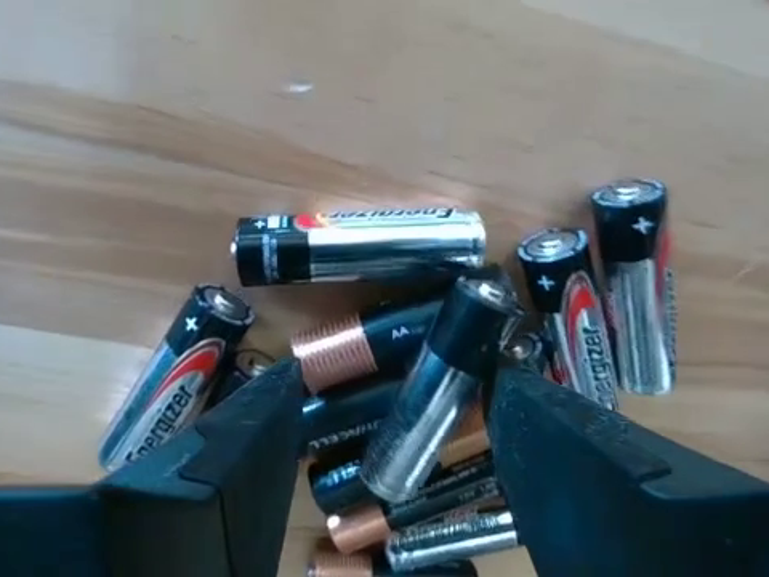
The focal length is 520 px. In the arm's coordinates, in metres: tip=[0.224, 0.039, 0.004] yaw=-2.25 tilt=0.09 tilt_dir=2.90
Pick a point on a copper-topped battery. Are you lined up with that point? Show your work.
Copper-topped battery: at (359, 345)
Spot straight below the gripper: (400, 377)
Offset right in the image ≈ -0.009 m
Offset up in the image ≈ 0.006 m
Image right, in the arm's axes = (cos(yaw), sin(yaw)) = (cos(-2.25), sin(-2.25)) = (-0.628, -0.778)
Image up, in the arm's axes = (-sin(yaw), cos(yaw)) = (0.778, -0.628)
Move = offset right · image right + offset up · image up = -0.009 · (-0.628, -0.778) + 0.006 · (0.778, -0.628) = (0.010, 0.003) m
New position = tip + move = (0.224, 0.039) + (0.010, 0.003) = (0.234, 0.042) m
Length of the move = √(0.010² + 0.003²) = 0.010 m
Lined up (within 0.02 m)? 0.010 < 0.02, so yes
